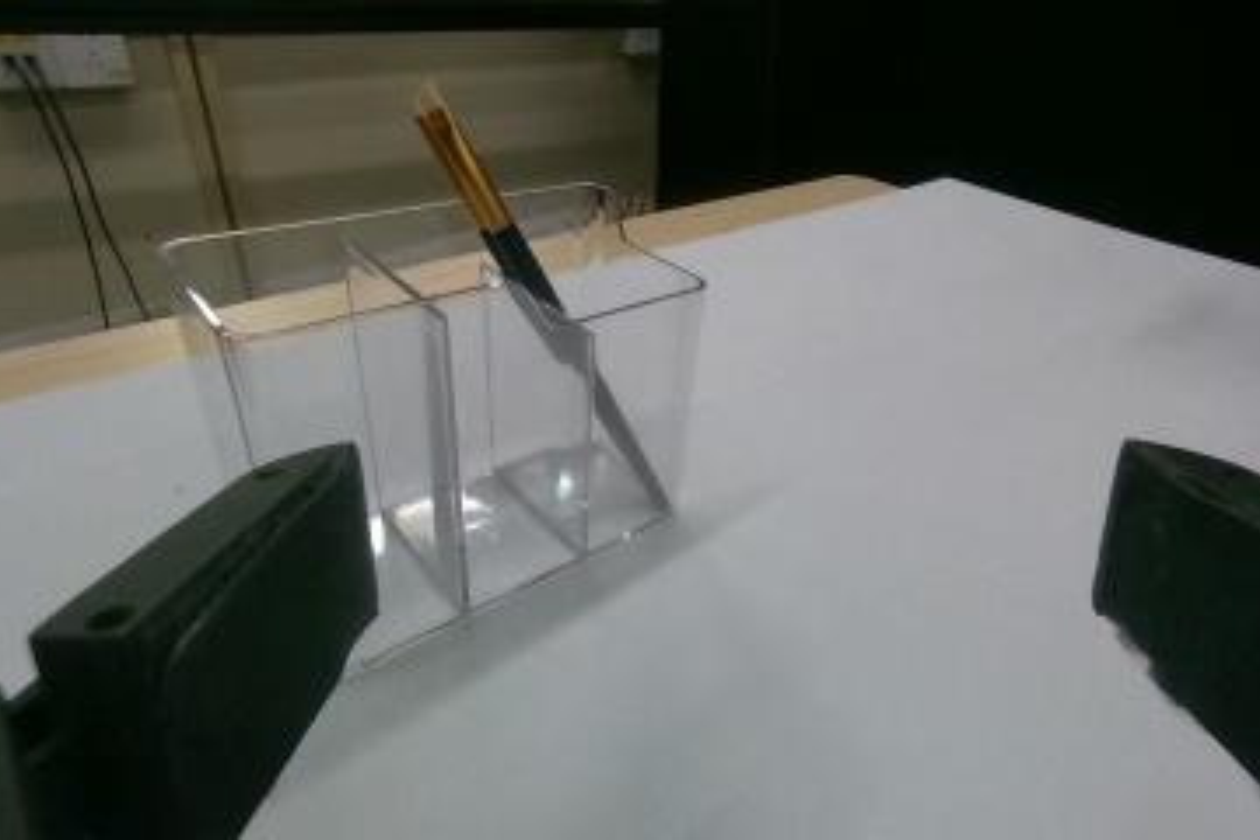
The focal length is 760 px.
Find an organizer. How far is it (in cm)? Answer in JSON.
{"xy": [383, 348], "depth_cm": 16.0}
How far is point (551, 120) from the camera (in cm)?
177.1
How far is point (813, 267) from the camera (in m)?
0.482
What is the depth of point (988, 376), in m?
0.375
